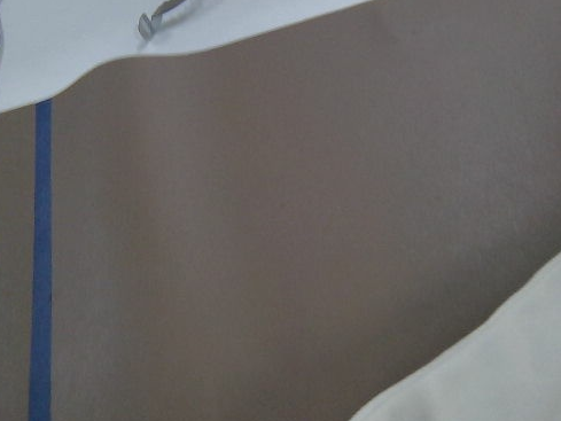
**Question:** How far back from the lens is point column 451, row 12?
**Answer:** 30.4 centimetres

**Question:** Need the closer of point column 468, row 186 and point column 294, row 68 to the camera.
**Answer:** Point column 468, row 186

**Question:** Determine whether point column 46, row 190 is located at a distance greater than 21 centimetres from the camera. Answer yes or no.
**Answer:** Yes

